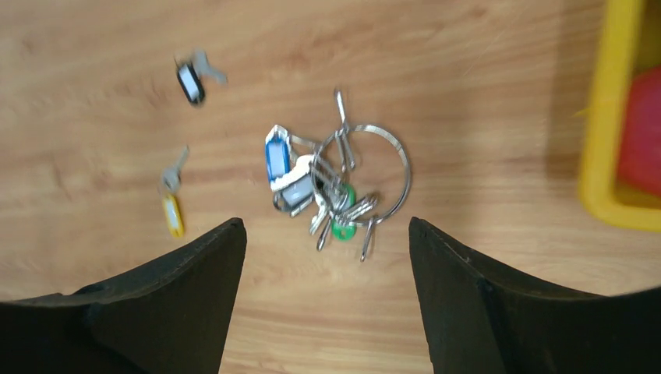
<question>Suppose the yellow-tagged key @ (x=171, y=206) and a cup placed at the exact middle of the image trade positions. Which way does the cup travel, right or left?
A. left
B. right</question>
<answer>A</answer>
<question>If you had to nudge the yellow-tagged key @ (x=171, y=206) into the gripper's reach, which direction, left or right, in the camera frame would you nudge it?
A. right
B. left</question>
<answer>A</answer>
